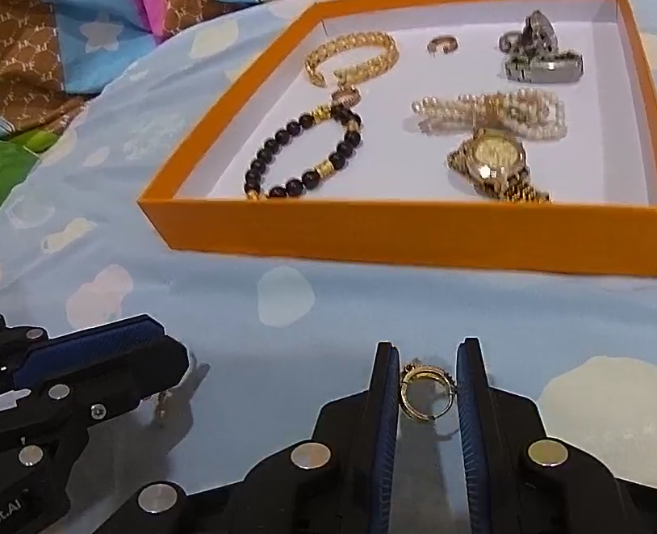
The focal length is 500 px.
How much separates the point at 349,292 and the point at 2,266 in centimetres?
27.1

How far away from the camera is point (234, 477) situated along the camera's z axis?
147 millimetres

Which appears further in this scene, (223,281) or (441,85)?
(441,85)

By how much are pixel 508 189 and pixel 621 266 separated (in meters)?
0.053

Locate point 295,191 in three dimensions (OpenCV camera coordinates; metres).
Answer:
(-0.015, -0.033, 0.221)

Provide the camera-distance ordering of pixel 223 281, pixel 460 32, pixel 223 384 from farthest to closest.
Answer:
1. pixel 460 32
2. pixel 223 281
3. pixel 223 384

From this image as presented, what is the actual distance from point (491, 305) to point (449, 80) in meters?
0.149

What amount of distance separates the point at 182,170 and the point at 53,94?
0.519 metres

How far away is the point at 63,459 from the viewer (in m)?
0.110

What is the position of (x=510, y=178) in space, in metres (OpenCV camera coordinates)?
(0.065, -0.032, 0.171)

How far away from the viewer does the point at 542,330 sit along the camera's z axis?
0.140 metres

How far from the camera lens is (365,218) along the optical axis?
16.3 cm

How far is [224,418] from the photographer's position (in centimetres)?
16.3

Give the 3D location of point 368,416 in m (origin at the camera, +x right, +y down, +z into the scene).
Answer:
(0.007, 0.029, 0.095)

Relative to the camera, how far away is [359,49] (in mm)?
302

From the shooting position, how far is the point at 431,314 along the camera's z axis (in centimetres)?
15.9

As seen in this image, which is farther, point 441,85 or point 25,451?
point 441,85

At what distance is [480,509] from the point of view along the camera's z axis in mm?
73

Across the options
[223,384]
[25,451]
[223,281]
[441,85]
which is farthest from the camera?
[441,85]

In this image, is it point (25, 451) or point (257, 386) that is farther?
point (257, 386)

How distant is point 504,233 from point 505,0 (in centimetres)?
20.4

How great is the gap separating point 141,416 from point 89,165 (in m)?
0.234

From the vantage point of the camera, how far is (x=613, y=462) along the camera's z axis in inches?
4.22
